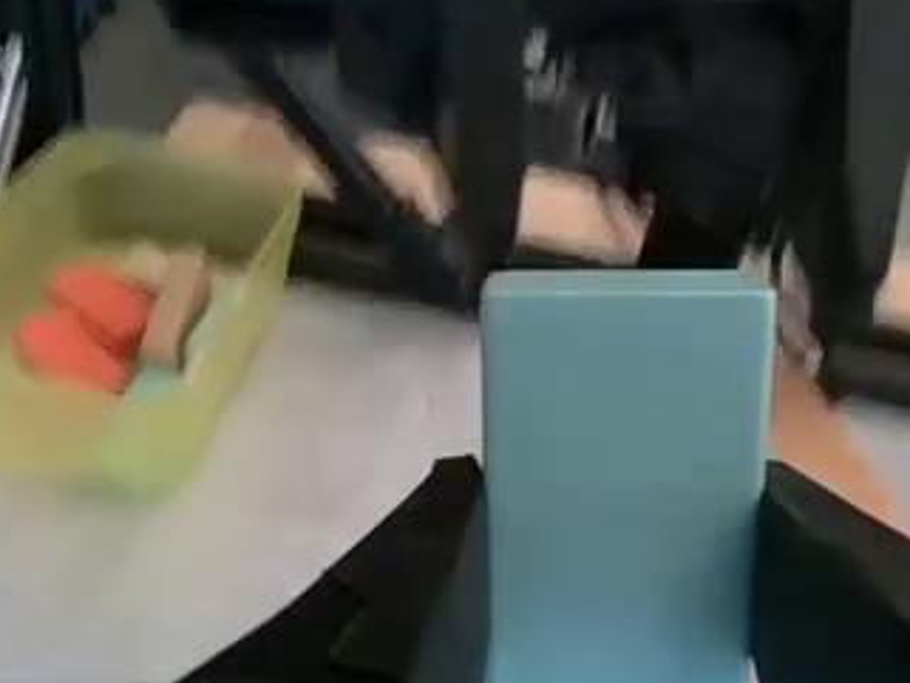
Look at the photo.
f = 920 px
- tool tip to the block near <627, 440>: 0.016 meters.
